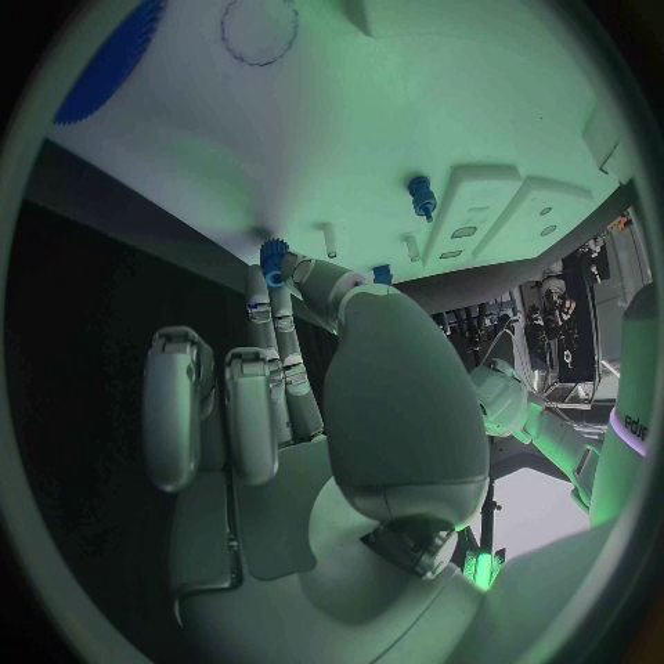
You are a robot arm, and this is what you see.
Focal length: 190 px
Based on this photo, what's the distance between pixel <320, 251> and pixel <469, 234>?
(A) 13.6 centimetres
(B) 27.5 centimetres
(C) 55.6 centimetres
(A)
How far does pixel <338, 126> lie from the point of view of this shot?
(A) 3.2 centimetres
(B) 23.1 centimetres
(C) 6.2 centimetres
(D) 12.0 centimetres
(C)
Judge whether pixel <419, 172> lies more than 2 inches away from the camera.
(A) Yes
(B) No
(A)
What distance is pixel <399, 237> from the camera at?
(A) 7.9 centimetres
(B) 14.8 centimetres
(B)
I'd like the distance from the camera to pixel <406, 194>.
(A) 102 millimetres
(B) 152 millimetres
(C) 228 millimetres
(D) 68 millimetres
(A)
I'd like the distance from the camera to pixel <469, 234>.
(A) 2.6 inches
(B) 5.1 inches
(B)
